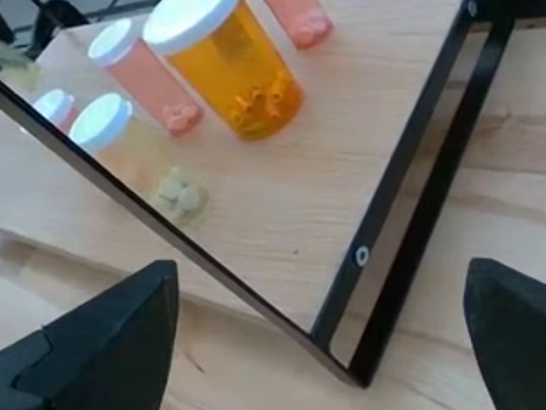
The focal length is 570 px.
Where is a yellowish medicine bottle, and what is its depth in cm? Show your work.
Position in the image: (204, 34)
Edge pixels: (196, 90), (261, 26)
Size in the image = sqrt((261 - 196)^2 + (90 - 26)^2) = 91 px
True size ≈ 3.8 cm
Depth = focal length * true size / size in the image = 570 * 3.8 / 91 = 23.8 cm
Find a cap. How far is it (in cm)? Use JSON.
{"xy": [100, 124], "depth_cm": 21.5}
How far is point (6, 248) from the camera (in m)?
0.407
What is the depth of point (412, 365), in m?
0.212
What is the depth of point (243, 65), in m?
0.235
